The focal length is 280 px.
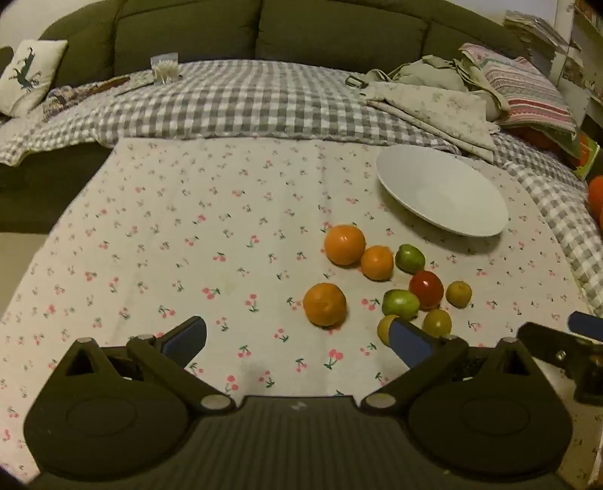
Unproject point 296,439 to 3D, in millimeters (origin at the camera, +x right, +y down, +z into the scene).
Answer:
(0, 38, 49)

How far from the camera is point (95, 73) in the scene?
59.9cm

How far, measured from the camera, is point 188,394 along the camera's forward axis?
6.2cm

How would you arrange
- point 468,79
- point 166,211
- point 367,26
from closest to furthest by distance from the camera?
point 166,211
point 468,79
point 367,26

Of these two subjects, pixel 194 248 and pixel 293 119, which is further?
pixel 293 119

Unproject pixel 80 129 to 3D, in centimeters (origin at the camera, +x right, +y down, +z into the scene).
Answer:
(-34.8, -19.9, 31.6)

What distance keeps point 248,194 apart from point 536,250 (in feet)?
1.673

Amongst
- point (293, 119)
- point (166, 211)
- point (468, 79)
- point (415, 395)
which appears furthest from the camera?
point (468, 79)

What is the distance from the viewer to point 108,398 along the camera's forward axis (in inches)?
2.02

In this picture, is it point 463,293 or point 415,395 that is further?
point 463,293

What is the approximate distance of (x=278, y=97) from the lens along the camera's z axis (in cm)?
42.7

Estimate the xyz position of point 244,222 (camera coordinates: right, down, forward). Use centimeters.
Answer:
(-5.4, -3.1, 27.8)

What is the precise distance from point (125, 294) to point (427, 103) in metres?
0.729

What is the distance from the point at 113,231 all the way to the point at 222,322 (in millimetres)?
139

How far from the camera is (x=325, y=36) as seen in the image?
0.719 metres

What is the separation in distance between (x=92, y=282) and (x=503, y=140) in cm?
86.3

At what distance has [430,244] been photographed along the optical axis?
33.9 cm

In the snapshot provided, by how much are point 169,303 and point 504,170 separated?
2.653ft

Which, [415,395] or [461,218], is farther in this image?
[461,218]

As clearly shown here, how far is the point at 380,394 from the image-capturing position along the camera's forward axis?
0.063 metres

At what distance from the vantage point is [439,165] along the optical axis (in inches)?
16.77

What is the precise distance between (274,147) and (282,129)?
0.213 ft

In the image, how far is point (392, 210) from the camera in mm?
366
